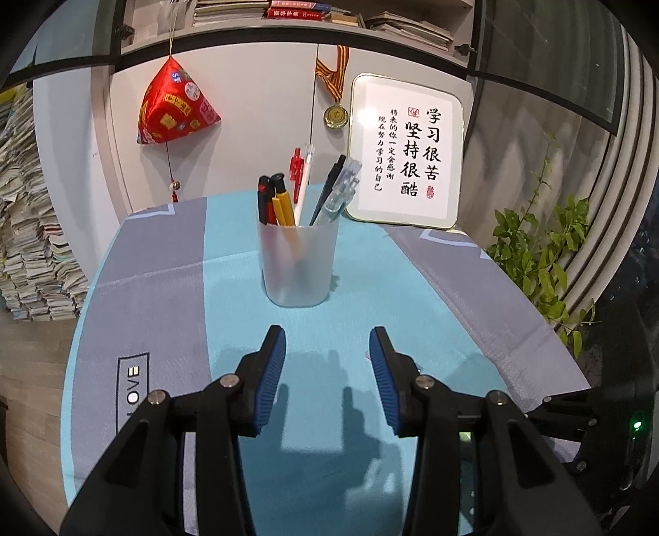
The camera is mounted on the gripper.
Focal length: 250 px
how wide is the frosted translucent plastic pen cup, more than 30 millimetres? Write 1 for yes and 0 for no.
1
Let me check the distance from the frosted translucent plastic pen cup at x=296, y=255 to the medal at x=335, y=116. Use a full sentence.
The segment joining the frosted translucent plastic pen cup at x=296, y=255 and the medal at x=335, y=116 has a length of 510 millimetres.
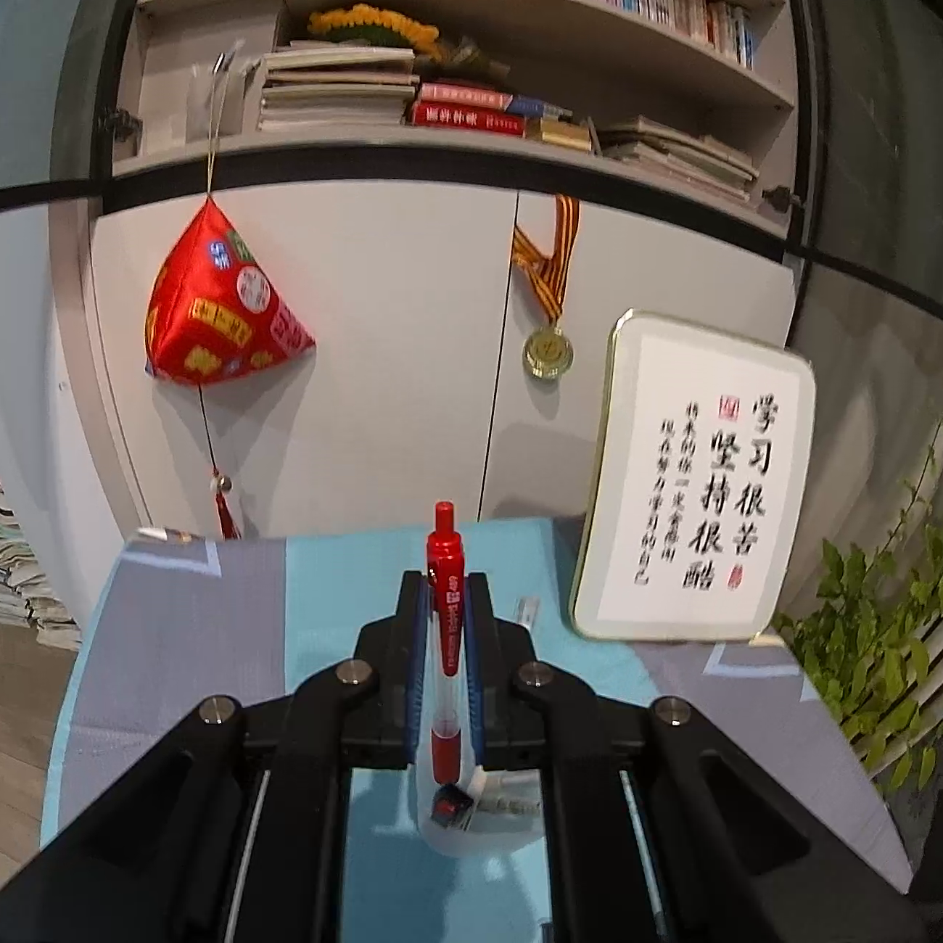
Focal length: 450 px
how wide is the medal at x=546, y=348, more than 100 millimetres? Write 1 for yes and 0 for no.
0
